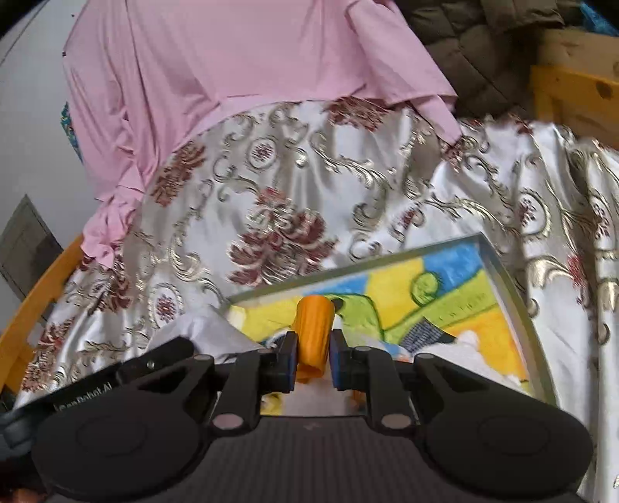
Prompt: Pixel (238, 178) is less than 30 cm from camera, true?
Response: nope

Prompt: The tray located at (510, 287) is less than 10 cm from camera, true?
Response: nope

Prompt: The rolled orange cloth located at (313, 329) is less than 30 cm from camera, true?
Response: yep

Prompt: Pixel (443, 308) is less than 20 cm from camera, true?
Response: nope

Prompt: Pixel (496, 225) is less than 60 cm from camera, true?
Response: yep

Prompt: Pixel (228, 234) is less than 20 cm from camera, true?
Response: nope

